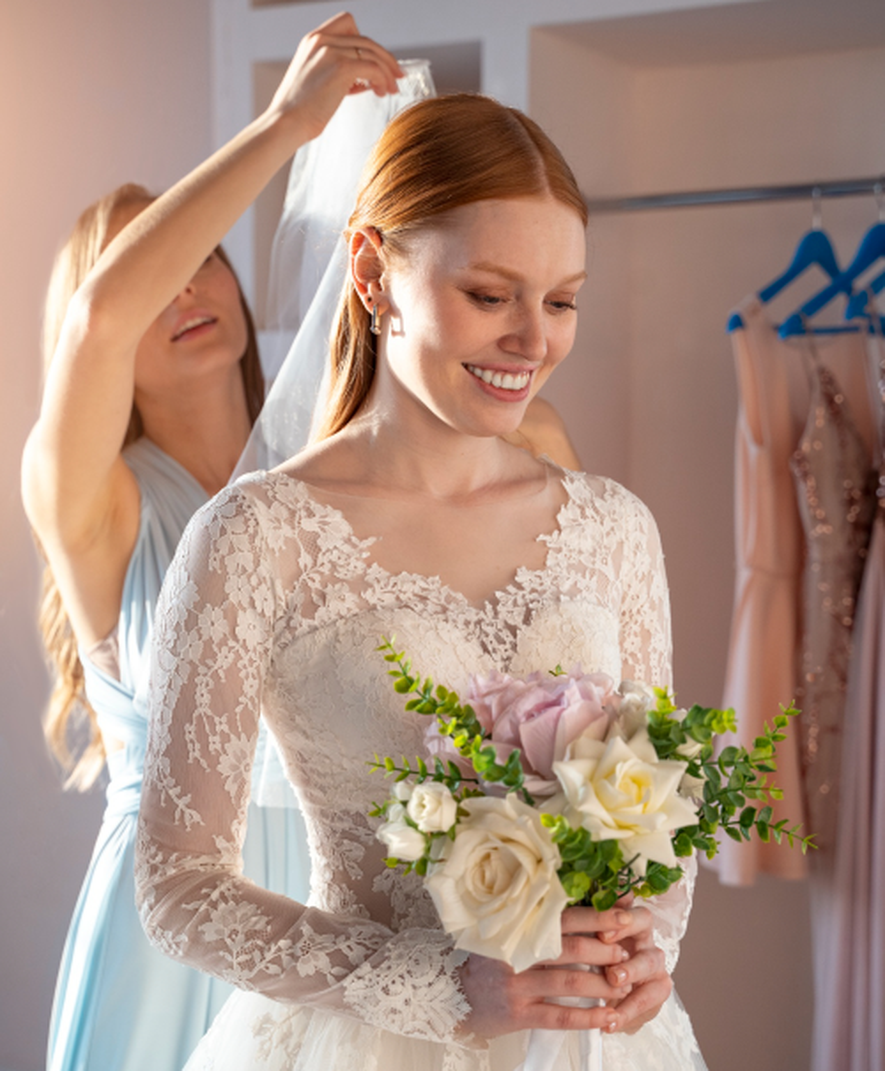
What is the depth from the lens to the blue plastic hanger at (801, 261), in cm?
224.2
